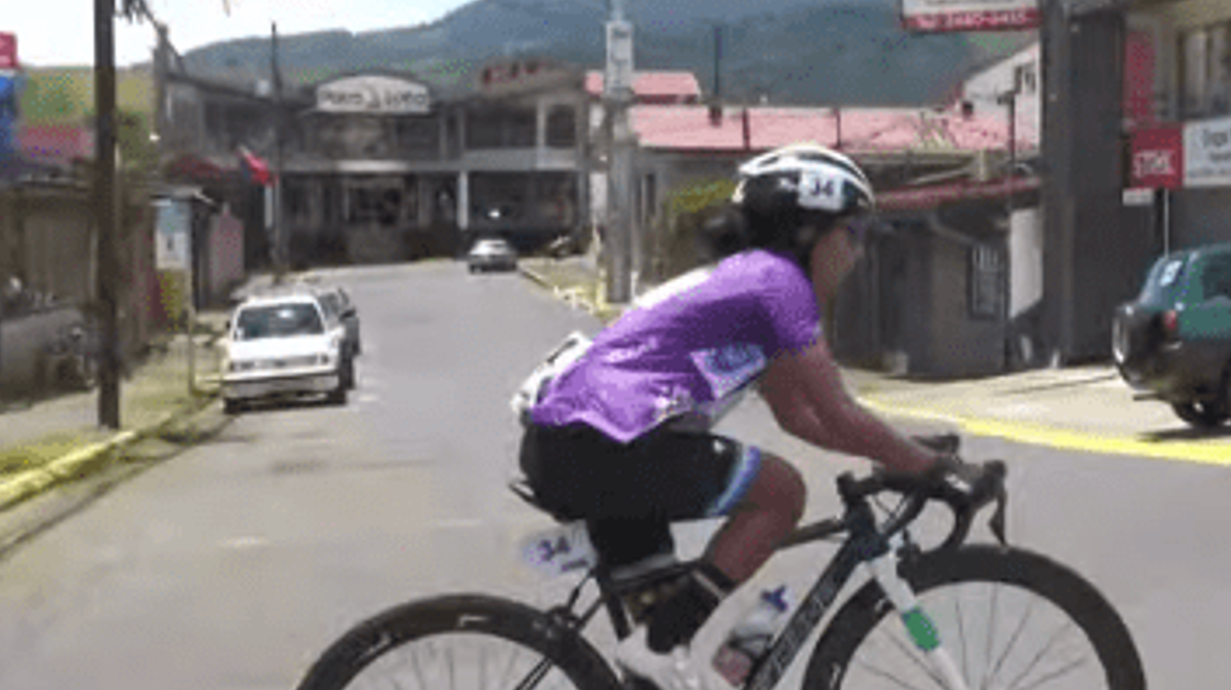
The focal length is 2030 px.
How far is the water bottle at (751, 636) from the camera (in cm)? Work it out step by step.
Edges: (788, 589), (721, 678)
Real size ~ 25.2 cm
Size in pixels = sqrt((788 - 721)**2 + (678 - 589)**2) = 111 px
Distance from the camera = focal length * real size / size in pixels = 2030 * 25.2 / 111 = 460.9 cm
